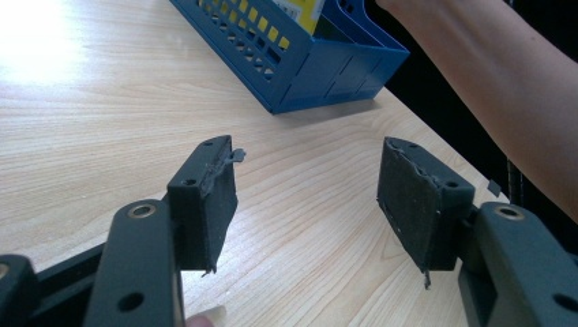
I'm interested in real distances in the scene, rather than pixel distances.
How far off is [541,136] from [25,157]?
13.34 inches

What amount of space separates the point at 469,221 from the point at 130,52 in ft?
0.989

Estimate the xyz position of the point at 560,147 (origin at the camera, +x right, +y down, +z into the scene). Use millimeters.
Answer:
(195, -11, 210)

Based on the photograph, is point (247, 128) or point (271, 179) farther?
point (247, 128)

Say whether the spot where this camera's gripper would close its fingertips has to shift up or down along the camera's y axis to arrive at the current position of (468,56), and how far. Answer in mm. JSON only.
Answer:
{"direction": "up", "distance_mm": 78}

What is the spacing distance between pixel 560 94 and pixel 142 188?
29.0cm

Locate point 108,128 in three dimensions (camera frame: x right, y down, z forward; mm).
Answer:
(-127, -24, 206)

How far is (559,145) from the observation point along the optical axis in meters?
0.210

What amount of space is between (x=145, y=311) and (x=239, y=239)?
0.151 m

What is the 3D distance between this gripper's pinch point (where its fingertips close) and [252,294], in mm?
110

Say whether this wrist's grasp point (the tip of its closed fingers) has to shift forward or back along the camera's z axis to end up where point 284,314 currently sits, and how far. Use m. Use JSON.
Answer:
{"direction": "forward", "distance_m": 0.069}

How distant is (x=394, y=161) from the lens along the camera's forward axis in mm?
100

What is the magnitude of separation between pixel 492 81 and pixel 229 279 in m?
0.234

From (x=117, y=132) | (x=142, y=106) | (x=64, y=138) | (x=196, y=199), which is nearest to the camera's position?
(x=196, y=199)

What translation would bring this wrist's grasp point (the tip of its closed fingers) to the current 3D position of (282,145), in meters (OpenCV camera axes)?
(-0.011, -0.013, 0.182)

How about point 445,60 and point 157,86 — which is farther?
point 157,86

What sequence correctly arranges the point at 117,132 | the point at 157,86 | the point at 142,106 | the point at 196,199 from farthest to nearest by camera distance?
the point at 157,86, the point at 142,106, the point at 117,132, the point at 196,199

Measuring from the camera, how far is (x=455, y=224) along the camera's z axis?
79 mm

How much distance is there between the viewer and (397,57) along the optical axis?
16.41 inches

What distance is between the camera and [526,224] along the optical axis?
67 millimetres

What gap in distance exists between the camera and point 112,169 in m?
0.187

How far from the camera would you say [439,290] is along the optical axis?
254mm

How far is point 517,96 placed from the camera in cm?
21.5

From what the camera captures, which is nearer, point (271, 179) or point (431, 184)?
point (431, 184)

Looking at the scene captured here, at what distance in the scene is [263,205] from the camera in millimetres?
227

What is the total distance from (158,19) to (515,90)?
14.00 inches

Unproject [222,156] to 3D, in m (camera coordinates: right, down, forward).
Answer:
(-0.022, -0.003, 0.097)
